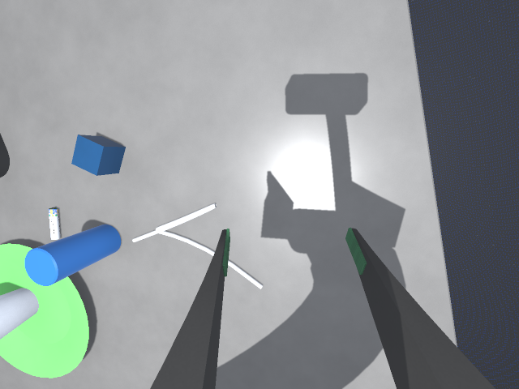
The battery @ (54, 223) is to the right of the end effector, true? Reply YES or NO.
NO
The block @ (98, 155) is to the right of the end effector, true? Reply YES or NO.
NO
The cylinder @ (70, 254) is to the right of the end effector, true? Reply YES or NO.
NO
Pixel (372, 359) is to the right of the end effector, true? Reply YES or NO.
YES
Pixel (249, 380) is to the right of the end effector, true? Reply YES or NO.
NO
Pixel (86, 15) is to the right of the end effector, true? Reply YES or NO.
NO
